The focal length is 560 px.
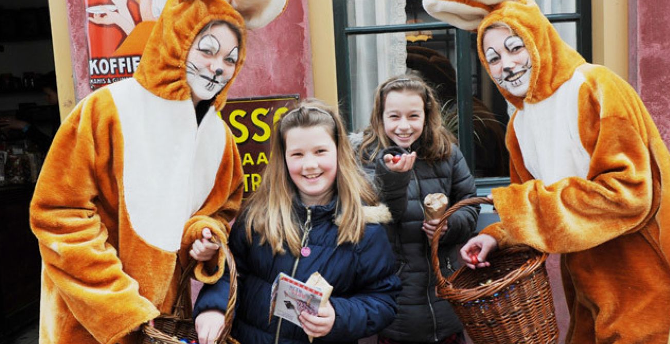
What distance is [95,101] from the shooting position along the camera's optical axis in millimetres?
1988

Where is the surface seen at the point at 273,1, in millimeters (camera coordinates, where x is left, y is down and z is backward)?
(242, -679, -2187)

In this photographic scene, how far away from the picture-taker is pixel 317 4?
3.16 metres

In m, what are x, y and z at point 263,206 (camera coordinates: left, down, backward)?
(0.28, 0.13, -2.19)

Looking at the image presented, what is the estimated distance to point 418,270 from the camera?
8.62 ft

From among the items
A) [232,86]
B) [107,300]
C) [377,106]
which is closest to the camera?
[107,300]

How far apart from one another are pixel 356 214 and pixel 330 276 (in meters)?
0.25

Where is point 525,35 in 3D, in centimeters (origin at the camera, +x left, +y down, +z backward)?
(-70, -51, -205)

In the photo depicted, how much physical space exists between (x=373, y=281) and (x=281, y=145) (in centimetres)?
65

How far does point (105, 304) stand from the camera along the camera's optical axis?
1842 millimetres

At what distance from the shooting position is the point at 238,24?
2.11 metres

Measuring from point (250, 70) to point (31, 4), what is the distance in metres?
4.49

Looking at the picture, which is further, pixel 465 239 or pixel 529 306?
pixel 465 239

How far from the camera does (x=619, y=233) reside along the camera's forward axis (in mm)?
1971

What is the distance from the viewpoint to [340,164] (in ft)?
7.20

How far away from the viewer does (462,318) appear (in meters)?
2.15

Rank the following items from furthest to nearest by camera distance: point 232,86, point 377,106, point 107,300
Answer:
point 232,86
point 377,106
point 107,300

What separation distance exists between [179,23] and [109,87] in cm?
36

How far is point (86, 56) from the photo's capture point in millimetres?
3162

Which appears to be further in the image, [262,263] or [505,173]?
[505,173]

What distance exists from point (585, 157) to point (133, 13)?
2.40m

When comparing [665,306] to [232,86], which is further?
[232,86]

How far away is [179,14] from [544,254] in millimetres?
1599
